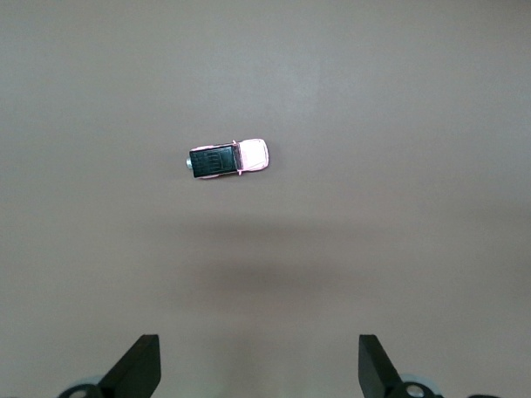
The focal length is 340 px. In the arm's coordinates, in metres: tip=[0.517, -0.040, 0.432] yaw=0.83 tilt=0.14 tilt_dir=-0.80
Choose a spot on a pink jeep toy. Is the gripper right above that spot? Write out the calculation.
Pink jeep toy: at (229, 158)
Spot straight below the gripper: (277, 191)
Offset right in the image: about -0.076 m
Offset up in the image: about 0.062 m
Image right, in the arm's axes = (cos(yaw), sin(yaw)) = (cos(0.83), sin(0.83)) = (0.675, 0.738)
Image up, in the arm's axes = (-sin(yaw), cos(yaw)) = (-0.738, 0.675)
Move = offset right * image right + offset up * image up = -0.076 * (0.675, 0.738) + 0.062 * (-0.738, 0.675) = (-0.097, -0.014) m
Target = tip + move = (0.517, -0.040) + (-0.097, -0.014) = (0.420, -0.054) m
Length of the move = sqrt((-0.097)^2 + (-0.014)^2) = 0.098 m
Lined up (within 0.02 m)? 0.098 >= 0.02, so no
